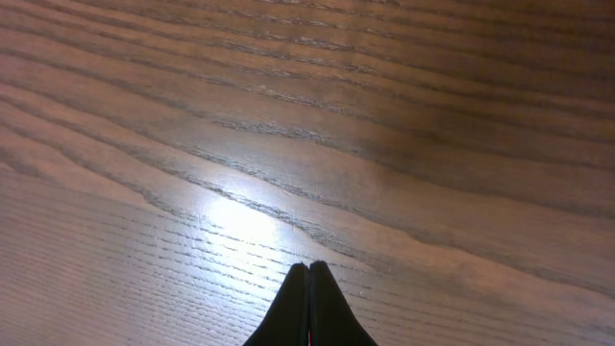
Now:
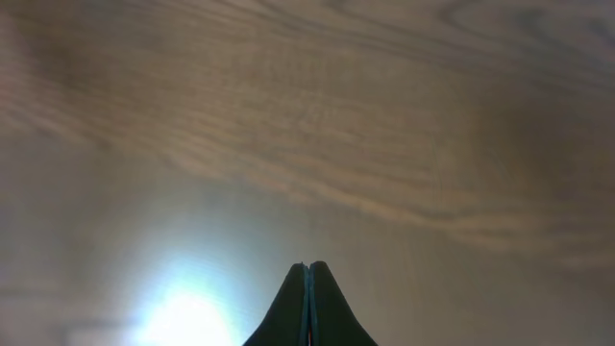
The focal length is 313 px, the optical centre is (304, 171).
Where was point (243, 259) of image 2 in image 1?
out of view
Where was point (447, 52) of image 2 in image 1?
out of view
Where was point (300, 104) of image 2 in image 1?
out of view
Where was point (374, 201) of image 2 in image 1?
[506, 264]
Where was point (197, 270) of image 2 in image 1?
out of view
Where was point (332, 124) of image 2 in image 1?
[394, 44]
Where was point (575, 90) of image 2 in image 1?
out of view
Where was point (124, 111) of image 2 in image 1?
out of view
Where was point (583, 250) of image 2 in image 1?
out of view
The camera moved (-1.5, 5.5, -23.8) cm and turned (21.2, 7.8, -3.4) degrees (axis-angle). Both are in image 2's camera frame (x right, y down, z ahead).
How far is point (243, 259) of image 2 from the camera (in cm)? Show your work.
In image 1: out of view, so can't triangulate
Depth by eye ≈ 35.6 cm
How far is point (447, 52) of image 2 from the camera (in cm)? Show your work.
In image 1: out of view, so can't triangulate
Depth by eye ≈ 36.8 cm
